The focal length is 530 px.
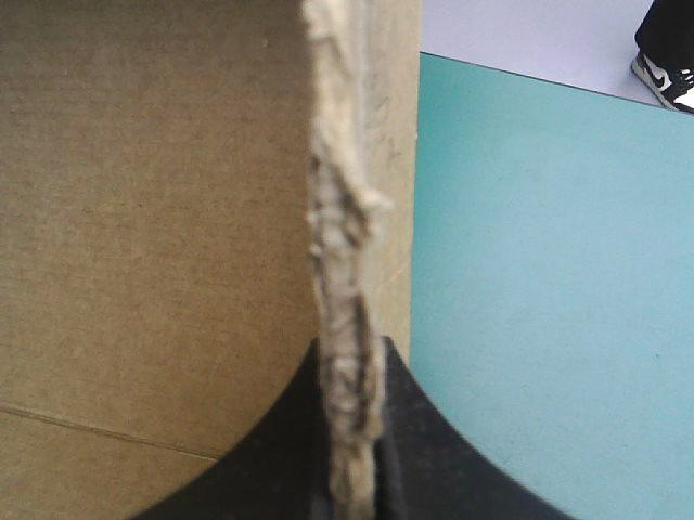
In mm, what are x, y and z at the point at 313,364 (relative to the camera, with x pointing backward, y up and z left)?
(-103, -25, 6)

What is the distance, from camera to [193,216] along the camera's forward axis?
17.9 cm

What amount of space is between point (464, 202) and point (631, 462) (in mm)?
218

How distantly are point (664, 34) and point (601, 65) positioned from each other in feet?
0.558

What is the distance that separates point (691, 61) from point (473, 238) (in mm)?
1421

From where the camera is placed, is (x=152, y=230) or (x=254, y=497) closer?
(x=254, y=497)

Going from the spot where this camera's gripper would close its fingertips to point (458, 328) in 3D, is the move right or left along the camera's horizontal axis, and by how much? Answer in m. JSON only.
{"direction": "right", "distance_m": 0.083}

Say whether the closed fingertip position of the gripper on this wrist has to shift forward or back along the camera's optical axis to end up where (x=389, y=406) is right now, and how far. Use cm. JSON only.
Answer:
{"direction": "back", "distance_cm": 3.4}

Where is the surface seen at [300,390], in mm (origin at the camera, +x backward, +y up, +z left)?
(-94, -27, 8)

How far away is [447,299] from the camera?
0.415m

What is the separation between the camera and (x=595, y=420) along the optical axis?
0.365 meters

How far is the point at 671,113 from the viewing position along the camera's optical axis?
45.3 cm

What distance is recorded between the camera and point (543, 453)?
1.180 feet

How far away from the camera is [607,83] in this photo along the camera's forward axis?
154.8 centimetres

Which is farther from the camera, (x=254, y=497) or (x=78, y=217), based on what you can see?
(x=78, y=217)

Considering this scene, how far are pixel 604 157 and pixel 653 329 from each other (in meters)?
0.145

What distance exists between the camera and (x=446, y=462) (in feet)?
0.240

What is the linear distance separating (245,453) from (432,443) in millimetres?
27

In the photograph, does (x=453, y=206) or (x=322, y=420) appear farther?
(x=453, y=206)

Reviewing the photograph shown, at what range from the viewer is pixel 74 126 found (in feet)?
0.587

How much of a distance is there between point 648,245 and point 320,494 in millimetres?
419

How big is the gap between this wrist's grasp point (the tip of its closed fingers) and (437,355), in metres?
0.288

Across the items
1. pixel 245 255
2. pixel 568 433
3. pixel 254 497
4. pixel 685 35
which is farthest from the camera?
pixel 685 35

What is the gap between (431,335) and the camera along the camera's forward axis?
40.4 centimetres

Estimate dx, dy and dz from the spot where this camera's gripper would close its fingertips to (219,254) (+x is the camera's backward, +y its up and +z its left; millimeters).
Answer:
(-58, 26, 44)

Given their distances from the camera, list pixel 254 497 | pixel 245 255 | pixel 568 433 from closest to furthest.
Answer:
pixel 254 497, pixel 245 255, pixel 568 433

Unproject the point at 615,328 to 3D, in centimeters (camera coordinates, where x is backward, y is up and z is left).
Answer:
(-39.0, -6.8, -19.4)
